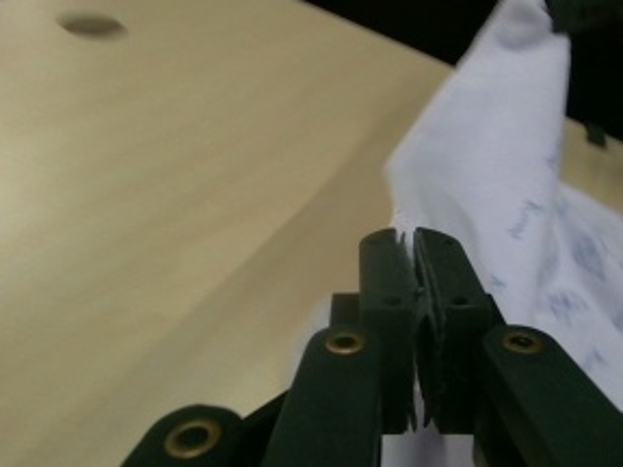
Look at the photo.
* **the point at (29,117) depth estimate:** 0.324m
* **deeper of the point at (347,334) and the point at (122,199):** The point at (122,199)
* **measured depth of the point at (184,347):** 0.221m
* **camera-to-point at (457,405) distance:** 0.077m
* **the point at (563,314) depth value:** 0.240m
